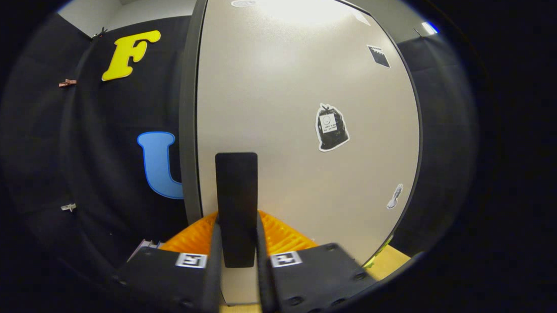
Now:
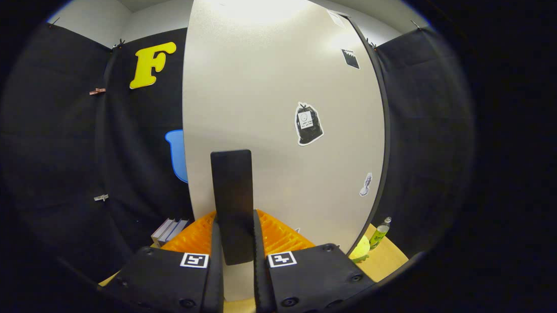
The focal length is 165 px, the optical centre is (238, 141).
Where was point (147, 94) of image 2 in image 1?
[120, 86]
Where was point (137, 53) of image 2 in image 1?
[116, 42]
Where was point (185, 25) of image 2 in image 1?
[176, 15]
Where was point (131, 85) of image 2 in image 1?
[103, 77]
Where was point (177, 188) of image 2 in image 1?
[150, 199]
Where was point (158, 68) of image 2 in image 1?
[136, 58]
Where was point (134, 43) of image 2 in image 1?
[117, 31]
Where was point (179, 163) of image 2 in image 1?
[154, 170]
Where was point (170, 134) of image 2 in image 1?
[144, 135]
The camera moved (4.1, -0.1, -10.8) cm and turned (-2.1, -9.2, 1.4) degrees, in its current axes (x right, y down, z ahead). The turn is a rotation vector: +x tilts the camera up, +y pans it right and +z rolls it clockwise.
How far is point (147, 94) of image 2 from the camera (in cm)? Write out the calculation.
Match in image 1: (120, 86)
Lens distortion: too large to triangulate
Depth by eye ≈ 68.4 cm
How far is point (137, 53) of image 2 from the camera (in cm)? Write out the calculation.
Match in image 1: (116, 42)
Lens distortion: too large to triangulate
Depth by eye ≈ 64.9 cm
